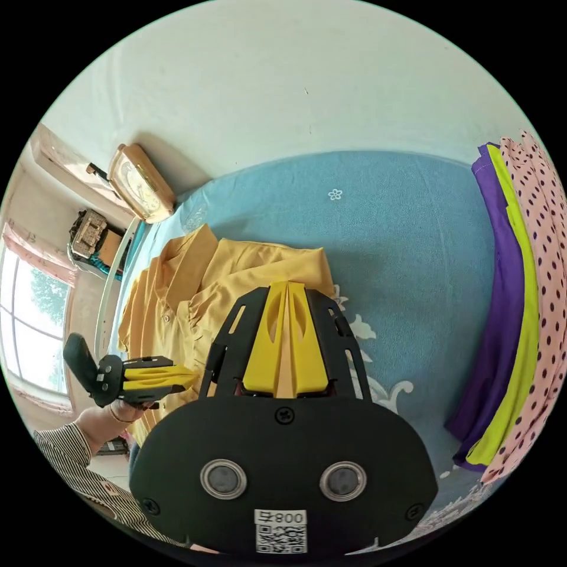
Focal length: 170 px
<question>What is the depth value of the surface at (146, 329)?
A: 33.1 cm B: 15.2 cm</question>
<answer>A</answer>
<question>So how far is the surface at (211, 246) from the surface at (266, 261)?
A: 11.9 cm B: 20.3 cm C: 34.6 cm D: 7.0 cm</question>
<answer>A</answer>
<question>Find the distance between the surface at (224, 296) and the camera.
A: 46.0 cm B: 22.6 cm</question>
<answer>B</answer>
